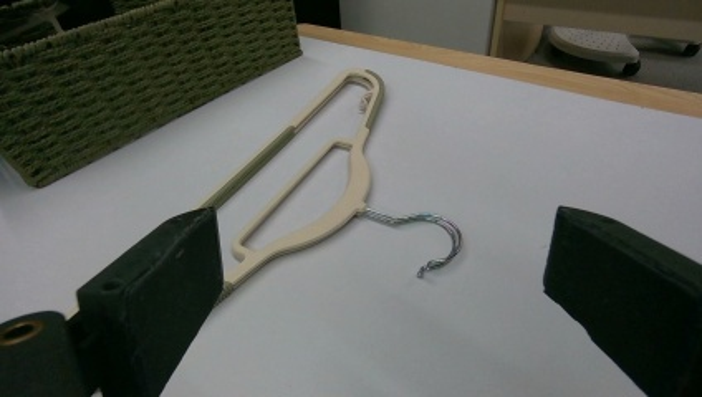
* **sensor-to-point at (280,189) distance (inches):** 12
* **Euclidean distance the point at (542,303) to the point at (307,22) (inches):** 56
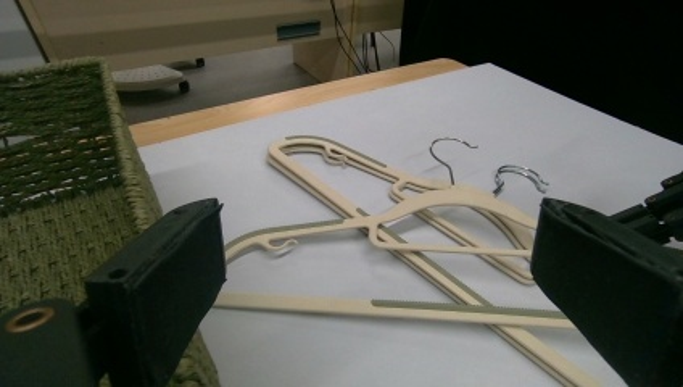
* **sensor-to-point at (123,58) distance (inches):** 48
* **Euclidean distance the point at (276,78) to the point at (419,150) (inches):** 68
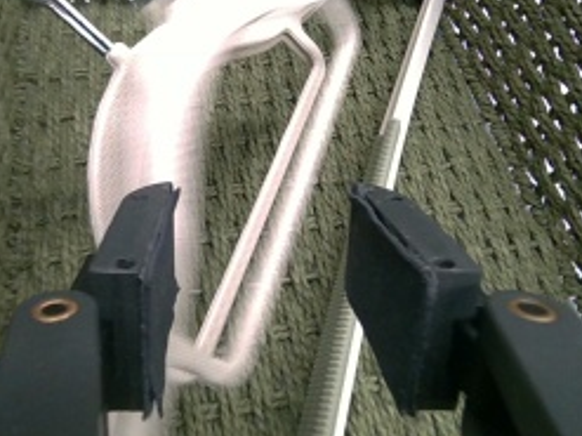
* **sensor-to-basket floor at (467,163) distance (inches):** 11
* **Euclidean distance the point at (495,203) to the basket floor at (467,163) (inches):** 1
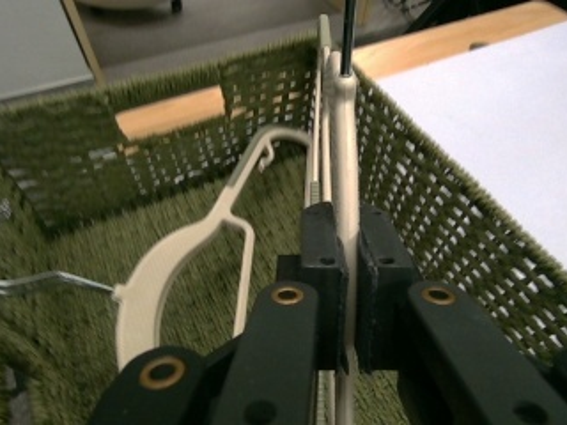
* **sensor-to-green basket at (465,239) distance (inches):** 9
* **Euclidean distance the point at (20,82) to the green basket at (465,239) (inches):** 56
